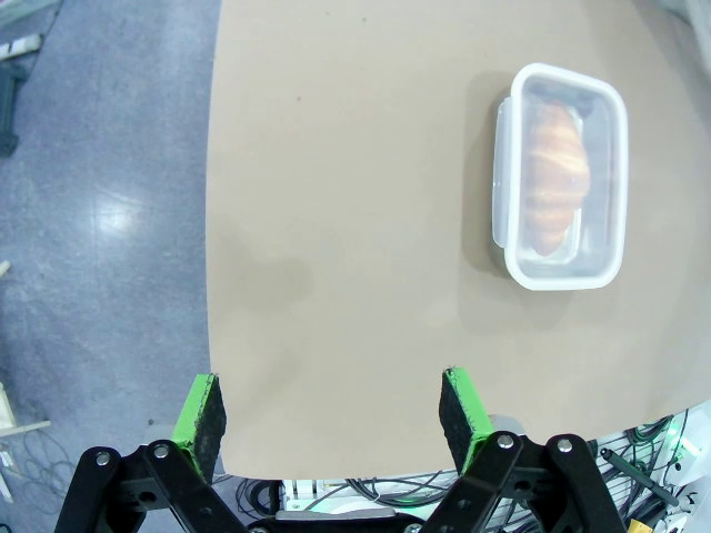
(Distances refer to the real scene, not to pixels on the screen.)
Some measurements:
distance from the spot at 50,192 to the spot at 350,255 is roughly 124.2 centimetres
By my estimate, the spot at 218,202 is 33.1 centimetres from the camera.
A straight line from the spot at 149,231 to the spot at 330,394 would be 99.1 centimetres long.
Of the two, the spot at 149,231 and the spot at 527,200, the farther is the spot at 149,231.
